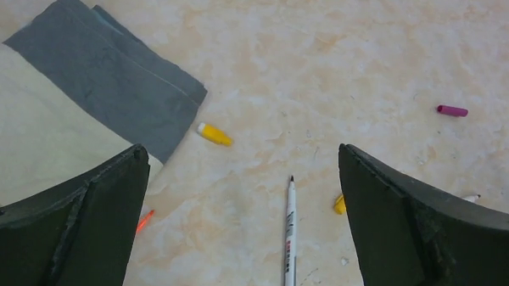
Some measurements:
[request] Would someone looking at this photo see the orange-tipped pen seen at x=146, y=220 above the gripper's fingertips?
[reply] No.
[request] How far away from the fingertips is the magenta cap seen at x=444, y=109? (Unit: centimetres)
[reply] That's about 42.2 centimetres.
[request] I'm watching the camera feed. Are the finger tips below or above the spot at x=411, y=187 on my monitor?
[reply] The finger tips appear above the spot at x=411, y=187 in the photo.
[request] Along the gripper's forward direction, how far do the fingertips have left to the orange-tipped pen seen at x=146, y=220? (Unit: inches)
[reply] 1.7 inches more.
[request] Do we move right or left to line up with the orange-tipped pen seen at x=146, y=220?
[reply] I'd say left.
